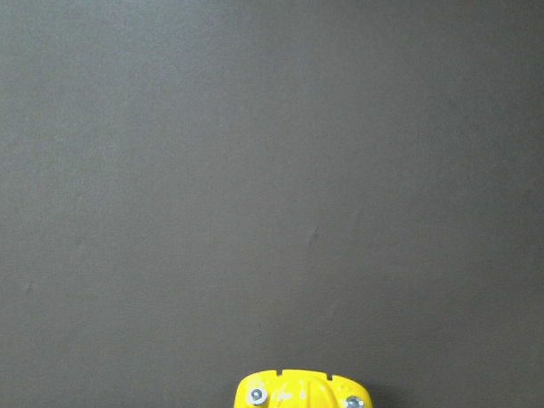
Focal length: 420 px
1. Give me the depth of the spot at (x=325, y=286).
17.4 cm
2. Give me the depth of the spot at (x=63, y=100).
19.3 cm
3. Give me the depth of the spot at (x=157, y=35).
19.6 cm
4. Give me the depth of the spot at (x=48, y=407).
17.1 cm
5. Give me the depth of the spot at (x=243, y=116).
18.7 cm
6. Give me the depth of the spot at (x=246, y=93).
18.9 cm
